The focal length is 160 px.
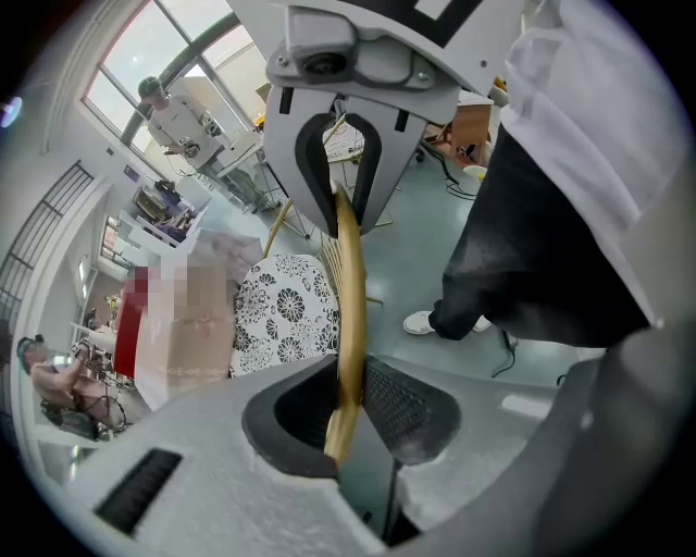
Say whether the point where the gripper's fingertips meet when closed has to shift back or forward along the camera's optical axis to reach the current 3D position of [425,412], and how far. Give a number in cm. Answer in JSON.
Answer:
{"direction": "back", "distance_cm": 6.1}

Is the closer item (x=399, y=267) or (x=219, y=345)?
(x=219, y=345)

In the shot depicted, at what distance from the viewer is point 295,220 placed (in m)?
1.299

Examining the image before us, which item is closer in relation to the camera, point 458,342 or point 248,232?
point 458,342

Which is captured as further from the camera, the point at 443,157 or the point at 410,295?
the point at 443,157

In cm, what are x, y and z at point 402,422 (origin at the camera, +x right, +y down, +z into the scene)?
(2.5, 6.8, 5.9)

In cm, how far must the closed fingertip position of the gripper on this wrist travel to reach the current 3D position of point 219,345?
54.8

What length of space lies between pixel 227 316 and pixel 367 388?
58.4 cm

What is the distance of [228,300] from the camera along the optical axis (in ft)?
1.645

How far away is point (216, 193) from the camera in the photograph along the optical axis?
2.630 meters

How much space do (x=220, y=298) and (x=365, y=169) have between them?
59.5cm

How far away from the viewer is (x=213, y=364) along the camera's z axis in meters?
0.379

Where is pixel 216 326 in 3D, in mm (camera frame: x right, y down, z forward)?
(-422, 164, 432)

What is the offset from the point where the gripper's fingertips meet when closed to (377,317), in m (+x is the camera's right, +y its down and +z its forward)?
(0.137, 0.151, 0.682)

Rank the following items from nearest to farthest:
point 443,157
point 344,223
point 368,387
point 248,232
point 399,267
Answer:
point 368,387, point 344,223, point 399,267, point 443,157, point 248,232

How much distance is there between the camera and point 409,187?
105.6cm

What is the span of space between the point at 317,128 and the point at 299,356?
0.402 m

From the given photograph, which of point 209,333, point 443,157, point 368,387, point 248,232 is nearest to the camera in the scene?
point 368,387

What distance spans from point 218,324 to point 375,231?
91.9cm

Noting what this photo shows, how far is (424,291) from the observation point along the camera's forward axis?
766mm

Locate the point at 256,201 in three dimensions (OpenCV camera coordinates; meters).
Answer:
(-1.114, -0.894, 1.730)

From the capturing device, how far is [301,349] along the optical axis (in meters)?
0.358

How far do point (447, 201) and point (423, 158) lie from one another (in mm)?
552

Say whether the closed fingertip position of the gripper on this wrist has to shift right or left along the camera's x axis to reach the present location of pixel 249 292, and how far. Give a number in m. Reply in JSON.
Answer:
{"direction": "left", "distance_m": 0.317}

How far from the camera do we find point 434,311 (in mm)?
637

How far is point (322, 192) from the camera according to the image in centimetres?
10.8

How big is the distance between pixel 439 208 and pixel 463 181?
1.203 feet
